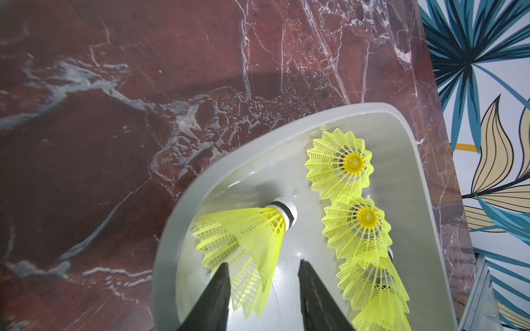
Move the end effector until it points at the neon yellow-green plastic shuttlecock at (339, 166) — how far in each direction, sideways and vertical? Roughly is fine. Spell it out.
Right seventy-five millimetres, up three millimetres.

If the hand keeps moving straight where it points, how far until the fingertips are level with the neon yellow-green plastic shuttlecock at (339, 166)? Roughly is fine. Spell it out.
One hundred three millimetres.

